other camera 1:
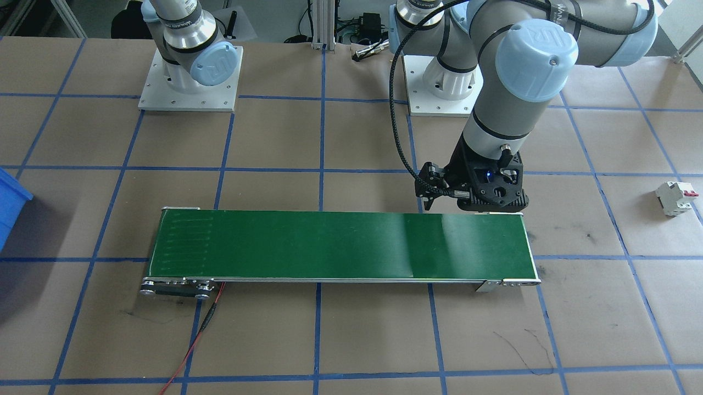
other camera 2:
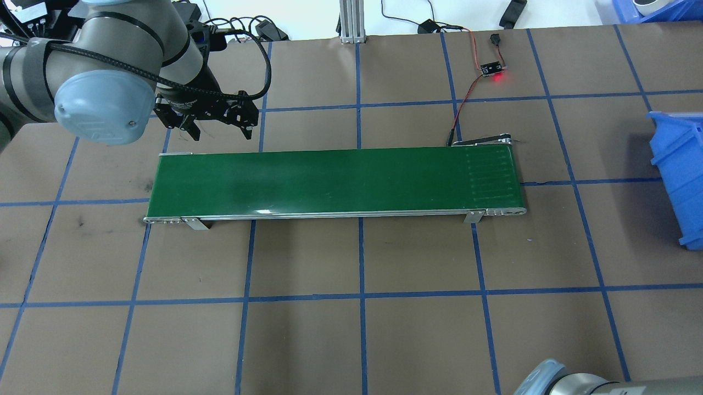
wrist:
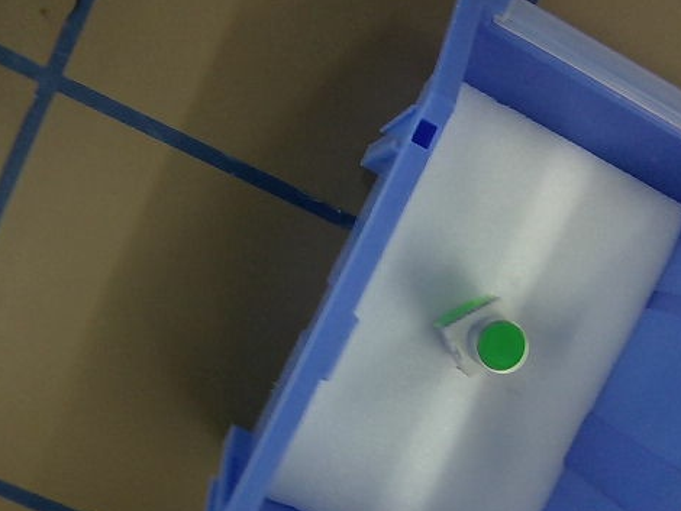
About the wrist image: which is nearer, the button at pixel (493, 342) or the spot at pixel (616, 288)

the button at pixel (493, 342)

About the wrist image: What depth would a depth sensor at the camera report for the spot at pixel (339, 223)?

~16 inches

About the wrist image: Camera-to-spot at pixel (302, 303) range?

~16 inches

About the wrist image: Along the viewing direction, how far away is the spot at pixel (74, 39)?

~15 inches

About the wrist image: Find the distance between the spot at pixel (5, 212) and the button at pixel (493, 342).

~11 inches

